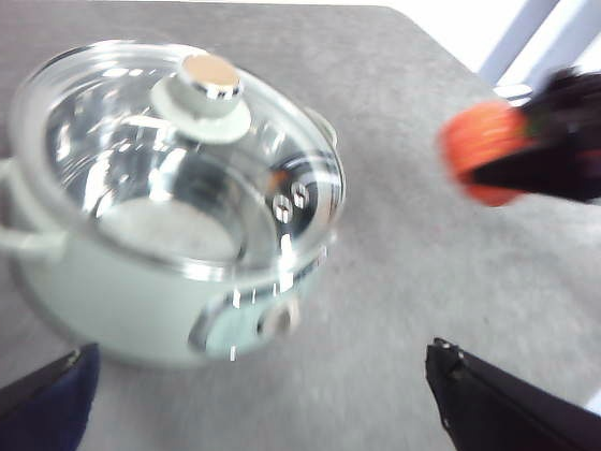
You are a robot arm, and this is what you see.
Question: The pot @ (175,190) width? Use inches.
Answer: approximately 9 in

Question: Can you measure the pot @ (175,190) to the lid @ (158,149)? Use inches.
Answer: approximately 2 in

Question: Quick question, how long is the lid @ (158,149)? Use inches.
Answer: approximately 9 in

